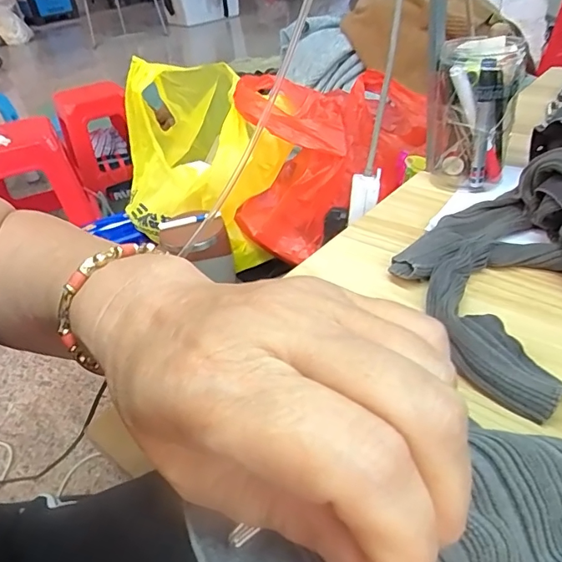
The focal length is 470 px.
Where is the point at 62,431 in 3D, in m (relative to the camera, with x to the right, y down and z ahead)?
(-0.563, 0.387, 1.216)

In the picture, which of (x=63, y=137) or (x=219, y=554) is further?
(x=63, y=137)

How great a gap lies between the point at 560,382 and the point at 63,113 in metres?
2.082

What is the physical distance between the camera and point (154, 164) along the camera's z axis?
786 millimetres

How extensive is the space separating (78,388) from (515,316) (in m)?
1.231

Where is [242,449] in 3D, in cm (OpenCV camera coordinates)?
(-0.8, 3.6, 9.9)

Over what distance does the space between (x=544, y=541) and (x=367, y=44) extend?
2.974 feet

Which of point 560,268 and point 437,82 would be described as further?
point 437,82

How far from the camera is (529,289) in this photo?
1.346ft

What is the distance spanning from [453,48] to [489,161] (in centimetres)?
12.9

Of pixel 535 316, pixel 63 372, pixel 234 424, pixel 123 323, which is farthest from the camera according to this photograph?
pixel 63 372

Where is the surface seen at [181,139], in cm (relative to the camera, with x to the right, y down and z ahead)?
(-17.4, -24.6, 82.9)

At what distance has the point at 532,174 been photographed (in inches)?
18.48

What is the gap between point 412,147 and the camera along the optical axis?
2.406 ft

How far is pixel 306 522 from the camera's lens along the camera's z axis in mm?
109

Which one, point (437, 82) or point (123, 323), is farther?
point (437, 82)

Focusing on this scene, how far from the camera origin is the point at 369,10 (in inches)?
32.98

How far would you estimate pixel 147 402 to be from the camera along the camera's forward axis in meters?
0.118

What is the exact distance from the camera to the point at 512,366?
12.54 inches

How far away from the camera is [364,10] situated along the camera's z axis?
867 mm

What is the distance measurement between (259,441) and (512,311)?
35.0cm

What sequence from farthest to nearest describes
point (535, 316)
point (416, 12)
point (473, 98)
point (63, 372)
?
point (63, 372) → point (416, 12) → point (473, 98) → point (535, 316)

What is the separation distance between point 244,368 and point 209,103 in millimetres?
789
